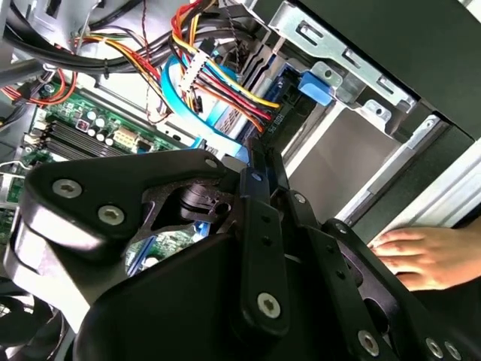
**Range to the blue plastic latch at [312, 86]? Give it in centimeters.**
14.4 cm

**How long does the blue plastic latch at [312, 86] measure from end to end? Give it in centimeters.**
1.7 cm

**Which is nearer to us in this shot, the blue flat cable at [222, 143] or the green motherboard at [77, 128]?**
the blue flat cable

